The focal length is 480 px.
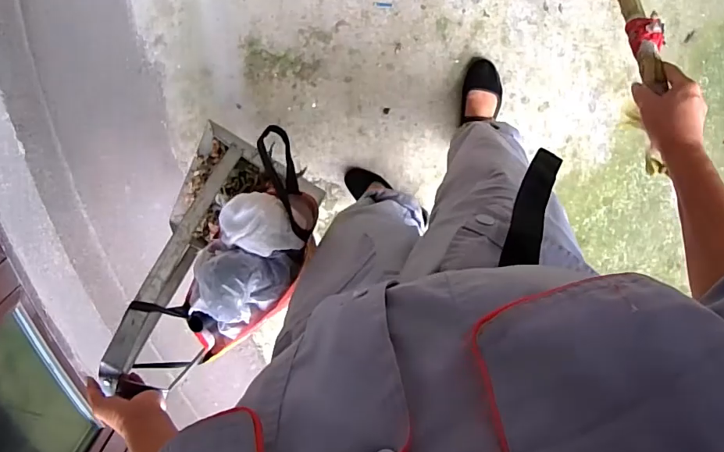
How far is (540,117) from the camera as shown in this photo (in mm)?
1073

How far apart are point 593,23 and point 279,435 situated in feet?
3.564

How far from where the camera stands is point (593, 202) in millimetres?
1152

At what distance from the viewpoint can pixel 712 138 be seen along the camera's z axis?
996 mm

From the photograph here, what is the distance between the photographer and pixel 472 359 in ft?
0.632

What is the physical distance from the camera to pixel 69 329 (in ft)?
3.672

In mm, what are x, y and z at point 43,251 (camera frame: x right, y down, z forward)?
(-820, 69, 1038)

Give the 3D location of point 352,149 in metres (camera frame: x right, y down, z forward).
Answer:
(-0.024, -0.191, 1.192)

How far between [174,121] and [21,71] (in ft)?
1.507

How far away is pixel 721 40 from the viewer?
2.872ft

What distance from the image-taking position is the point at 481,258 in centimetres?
36.8

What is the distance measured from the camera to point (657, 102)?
1.308 ft

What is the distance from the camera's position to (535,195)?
425 mm

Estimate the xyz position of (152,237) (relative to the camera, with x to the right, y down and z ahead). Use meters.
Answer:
(-0.599, 0.033, 1.280)
